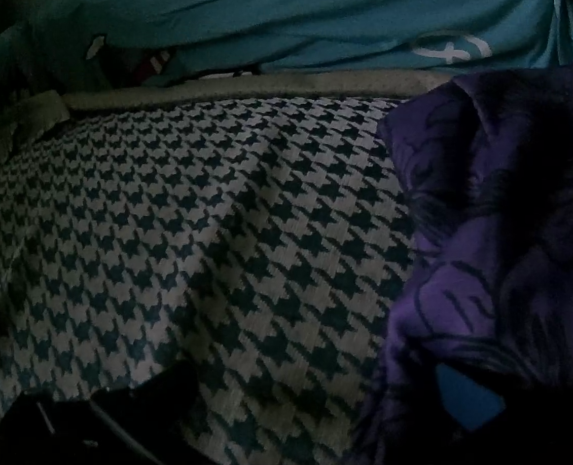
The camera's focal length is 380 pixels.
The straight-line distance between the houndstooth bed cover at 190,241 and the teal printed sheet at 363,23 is 25.5 centimetres.
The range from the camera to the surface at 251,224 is 22.2 centimetres.
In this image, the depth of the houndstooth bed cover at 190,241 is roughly 21.8 centimetres.
